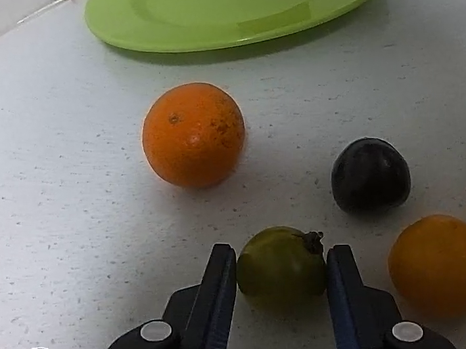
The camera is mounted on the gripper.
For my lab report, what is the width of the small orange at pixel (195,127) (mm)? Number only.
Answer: 38
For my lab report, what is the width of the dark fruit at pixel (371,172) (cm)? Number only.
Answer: 2.7
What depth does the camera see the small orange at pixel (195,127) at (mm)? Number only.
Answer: 139
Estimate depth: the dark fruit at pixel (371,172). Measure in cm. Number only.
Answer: 13.1
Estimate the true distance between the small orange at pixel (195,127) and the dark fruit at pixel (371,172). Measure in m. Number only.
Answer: 0.062
